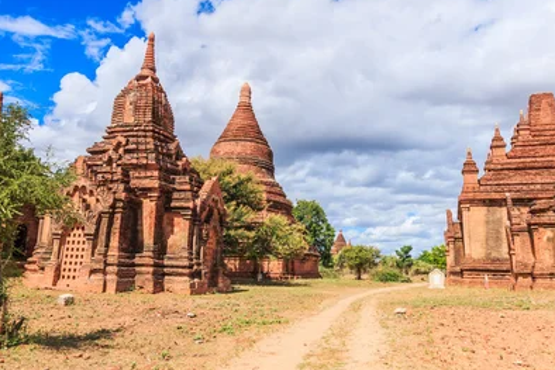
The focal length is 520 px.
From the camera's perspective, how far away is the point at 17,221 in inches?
481

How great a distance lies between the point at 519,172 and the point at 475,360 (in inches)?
1138

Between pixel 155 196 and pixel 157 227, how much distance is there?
1.45 meters

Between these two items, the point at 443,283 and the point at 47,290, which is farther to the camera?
the point at 443,283

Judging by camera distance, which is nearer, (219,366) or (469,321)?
(219,366)

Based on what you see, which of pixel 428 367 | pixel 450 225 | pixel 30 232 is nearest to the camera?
pixel 428 367

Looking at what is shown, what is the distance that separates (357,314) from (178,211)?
10.6 metres

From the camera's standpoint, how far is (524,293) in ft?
87.5

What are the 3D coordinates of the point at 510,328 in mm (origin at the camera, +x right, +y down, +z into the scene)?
(6088, 3743, 13466)

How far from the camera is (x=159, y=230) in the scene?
2476 centimetres

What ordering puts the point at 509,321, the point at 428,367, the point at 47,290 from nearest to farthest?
the point at 428,367, the point at 509,321, the point at 47,290

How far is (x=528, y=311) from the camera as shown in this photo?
17514mm

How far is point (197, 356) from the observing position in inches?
403

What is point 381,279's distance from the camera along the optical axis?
5926cm

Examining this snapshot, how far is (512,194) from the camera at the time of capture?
109ft

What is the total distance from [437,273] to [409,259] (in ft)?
145

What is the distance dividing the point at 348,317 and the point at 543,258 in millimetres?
15667

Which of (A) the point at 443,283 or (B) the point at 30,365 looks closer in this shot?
(B) the point at 30,365

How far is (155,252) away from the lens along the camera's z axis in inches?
945

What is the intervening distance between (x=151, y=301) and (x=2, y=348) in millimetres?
9260

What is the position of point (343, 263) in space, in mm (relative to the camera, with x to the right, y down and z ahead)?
(8848, 10575, 69748)

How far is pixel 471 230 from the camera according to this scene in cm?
3382

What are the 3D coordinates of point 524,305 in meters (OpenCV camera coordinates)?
(9.24, 4.52, 19.22)
